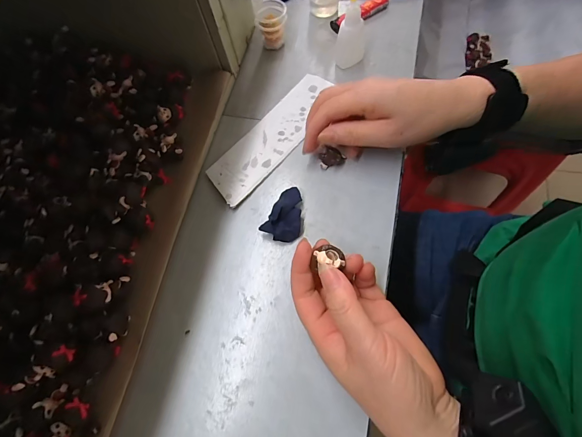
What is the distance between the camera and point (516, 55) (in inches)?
24.98

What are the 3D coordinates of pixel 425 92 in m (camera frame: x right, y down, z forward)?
(0.112, -0.105, 0.259)

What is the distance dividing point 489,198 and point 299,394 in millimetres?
765

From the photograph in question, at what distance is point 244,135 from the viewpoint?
0.35m

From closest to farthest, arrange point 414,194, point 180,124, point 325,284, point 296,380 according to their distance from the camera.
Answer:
point 325,284 → point 296,380 → point 180,124 → point 414,194

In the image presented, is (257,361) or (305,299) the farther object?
(257,361)

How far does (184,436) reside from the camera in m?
0.24

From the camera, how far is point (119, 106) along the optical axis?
1.109 feet

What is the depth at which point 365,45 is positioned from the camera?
0.38 meters

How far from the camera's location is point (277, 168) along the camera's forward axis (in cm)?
33.0

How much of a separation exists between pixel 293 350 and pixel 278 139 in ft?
0.70

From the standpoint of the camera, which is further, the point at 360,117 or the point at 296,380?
the point at 360,117

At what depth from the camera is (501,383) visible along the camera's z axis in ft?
0.62

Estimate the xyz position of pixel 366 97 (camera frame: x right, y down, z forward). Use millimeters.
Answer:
(64, -104, 268)

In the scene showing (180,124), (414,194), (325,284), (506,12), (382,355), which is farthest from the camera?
(414,194)

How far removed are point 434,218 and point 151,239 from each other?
0.37 m

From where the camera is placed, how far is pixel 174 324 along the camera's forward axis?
0.903 feet

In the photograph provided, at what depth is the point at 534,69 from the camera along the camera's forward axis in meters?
0.27

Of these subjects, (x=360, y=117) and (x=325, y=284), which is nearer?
(x=325, y=284)

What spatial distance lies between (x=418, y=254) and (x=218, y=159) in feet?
0.98

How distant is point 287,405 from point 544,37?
0.82 meters

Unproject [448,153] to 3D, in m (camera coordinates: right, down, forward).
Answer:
(0.152, -0.063, 0.303)

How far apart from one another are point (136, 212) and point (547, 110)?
0.38 m
